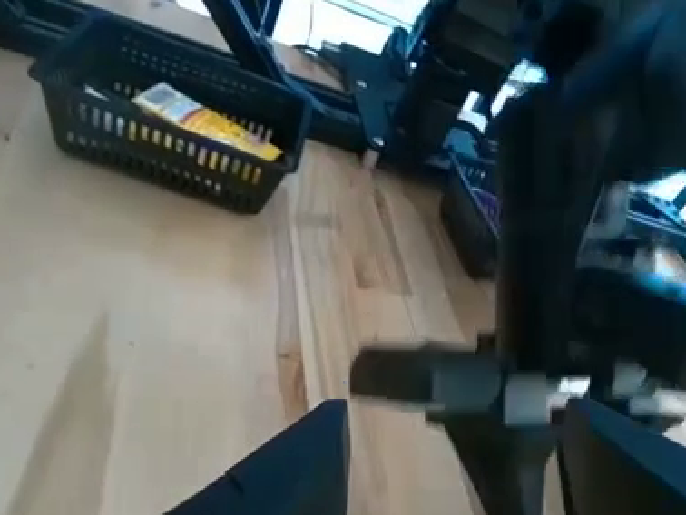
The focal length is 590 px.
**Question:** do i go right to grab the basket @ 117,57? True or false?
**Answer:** false

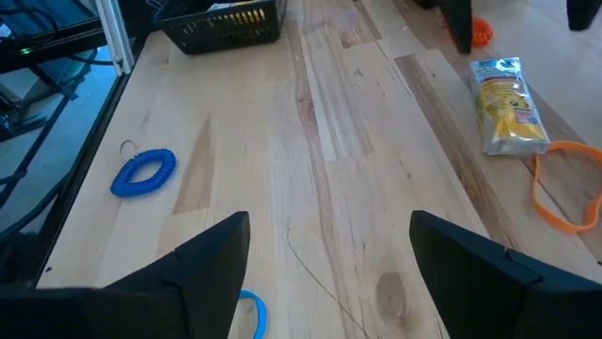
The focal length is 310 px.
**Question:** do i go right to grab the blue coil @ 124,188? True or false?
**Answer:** false

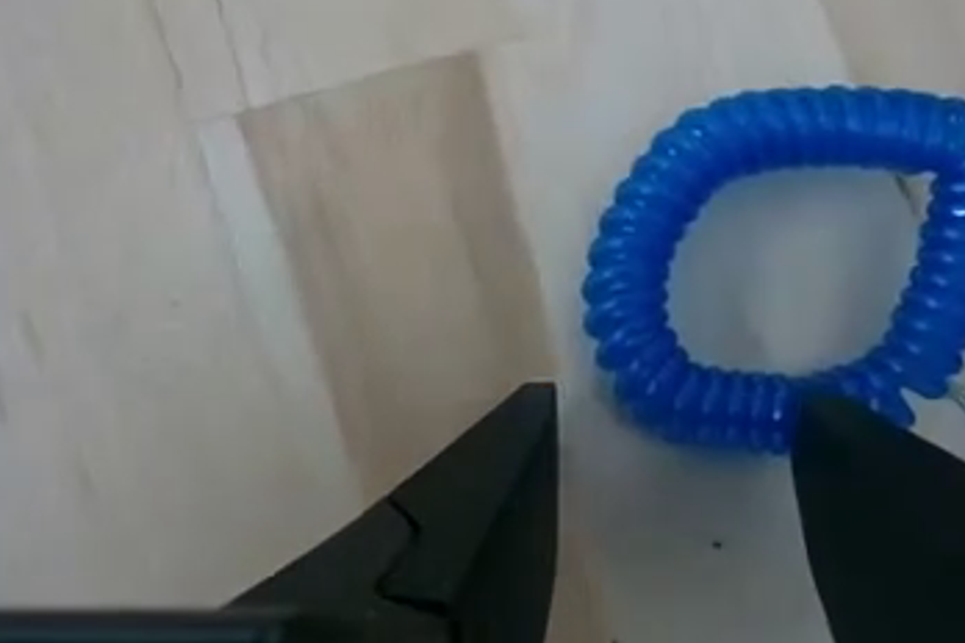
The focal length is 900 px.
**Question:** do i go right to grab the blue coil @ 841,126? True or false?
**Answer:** true

